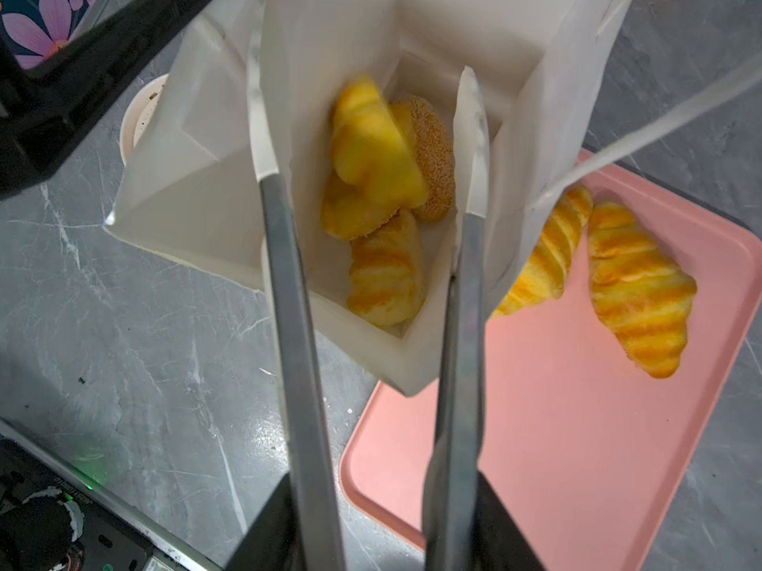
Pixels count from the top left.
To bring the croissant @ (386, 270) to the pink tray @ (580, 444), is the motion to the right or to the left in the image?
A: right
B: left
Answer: A
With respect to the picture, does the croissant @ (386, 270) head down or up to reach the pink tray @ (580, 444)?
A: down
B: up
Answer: A
